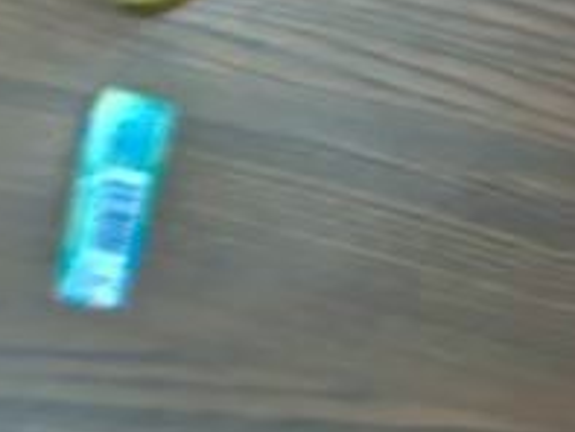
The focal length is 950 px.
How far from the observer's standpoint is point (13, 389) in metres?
0.370

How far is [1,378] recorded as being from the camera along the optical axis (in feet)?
1.211

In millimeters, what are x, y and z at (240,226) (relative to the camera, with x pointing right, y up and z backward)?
(-20, -4, -375)

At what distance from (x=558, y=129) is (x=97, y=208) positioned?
0.183 metres

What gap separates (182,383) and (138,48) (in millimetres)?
134

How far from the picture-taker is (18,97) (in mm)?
360

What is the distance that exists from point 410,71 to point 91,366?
6.68 inches

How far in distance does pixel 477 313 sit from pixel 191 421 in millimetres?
121

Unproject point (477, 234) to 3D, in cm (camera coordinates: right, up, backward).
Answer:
(7.1, -0.8, -38.5)

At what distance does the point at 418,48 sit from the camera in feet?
1.235

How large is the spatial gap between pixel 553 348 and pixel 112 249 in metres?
0.183

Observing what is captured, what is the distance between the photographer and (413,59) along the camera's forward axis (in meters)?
0.376

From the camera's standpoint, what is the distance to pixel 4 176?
362 mm

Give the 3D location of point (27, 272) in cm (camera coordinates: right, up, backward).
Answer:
(-10.4, -2.3, -36.7)

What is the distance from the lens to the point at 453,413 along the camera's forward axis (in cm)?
39.1

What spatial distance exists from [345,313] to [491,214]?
0.068m

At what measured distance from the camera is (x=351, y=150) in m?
0.377

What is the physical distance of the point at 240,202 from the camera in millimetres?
374
